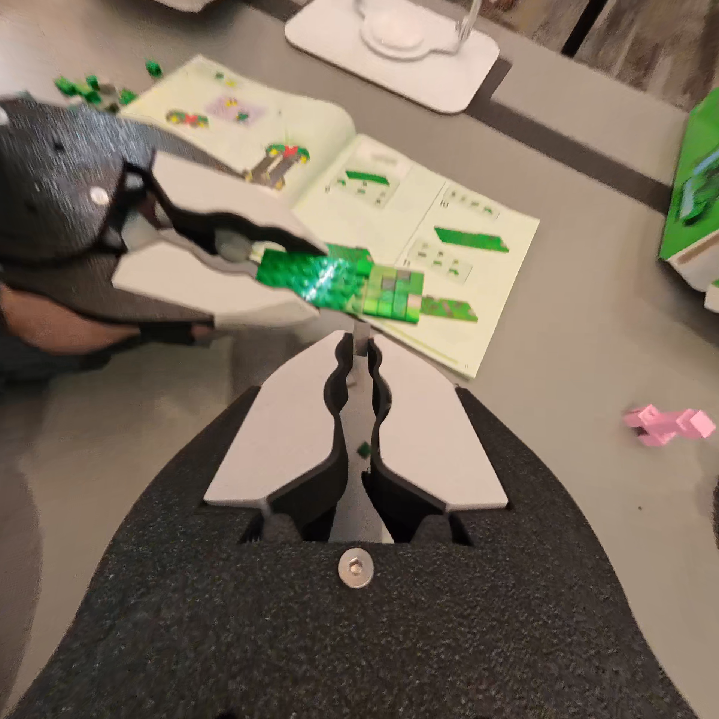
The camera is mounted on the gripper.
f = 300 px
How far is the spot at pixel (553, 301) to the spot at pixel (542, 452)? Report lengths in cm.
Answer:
13.1 cm
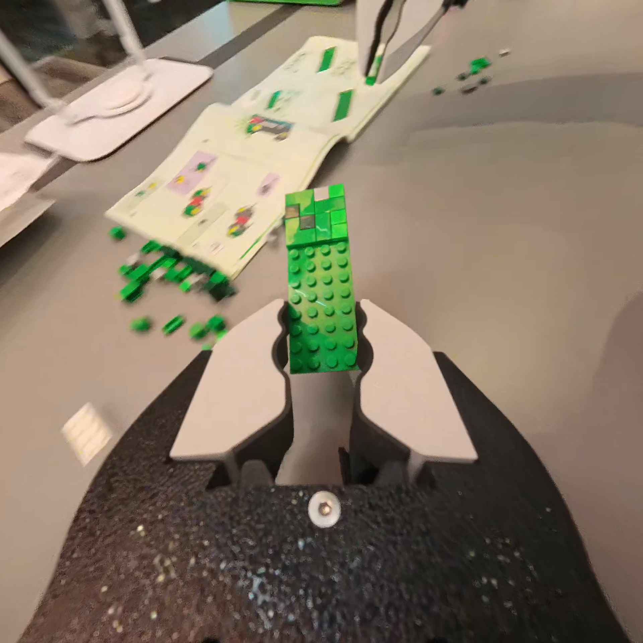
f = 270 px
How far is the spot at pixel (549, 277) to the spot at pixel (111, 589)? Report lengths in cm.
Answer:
24.8 cm
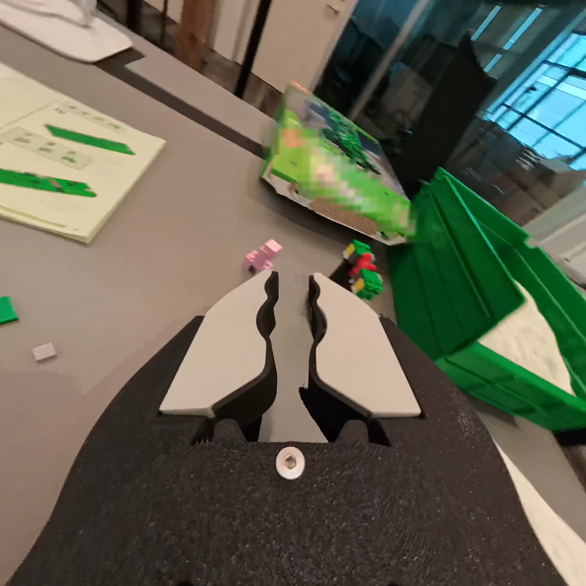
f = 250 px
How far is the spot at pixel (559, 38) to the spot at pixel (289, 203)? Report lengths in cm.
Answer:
610.8 cm
